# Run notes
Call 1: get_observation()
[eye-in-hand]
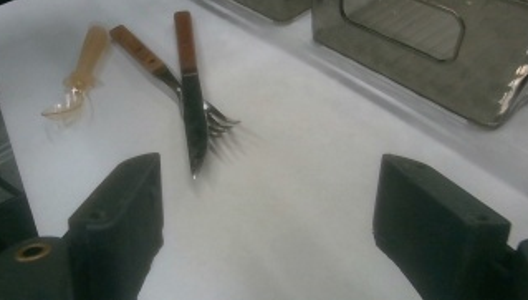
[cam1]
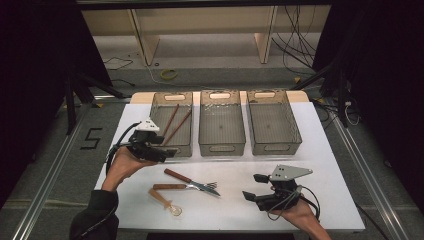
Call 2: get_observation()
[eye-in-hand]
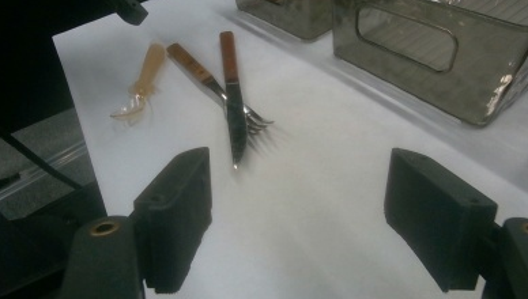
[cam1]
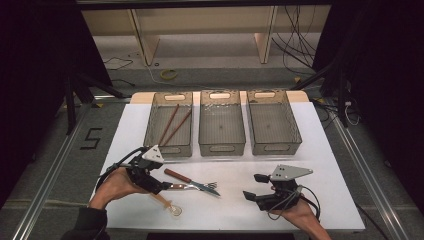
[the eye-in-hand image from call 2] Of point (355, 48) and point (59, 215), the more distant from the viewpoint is point (59, 215).
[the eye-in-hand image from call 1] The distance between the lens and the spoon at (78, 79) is twenty-nine centimetres.
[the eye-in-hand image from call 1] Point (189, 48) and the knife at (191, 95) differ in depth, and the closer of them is the knife at (191, 95).
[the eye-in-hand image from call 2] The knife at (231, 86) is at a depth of twenty-eight centimetres.
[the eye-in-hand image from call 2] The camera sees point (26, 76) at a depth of one hundred thirteen centimetres.
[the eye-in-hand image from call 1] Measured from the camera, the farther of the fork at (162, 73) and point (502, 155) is the fork at (162, 73).
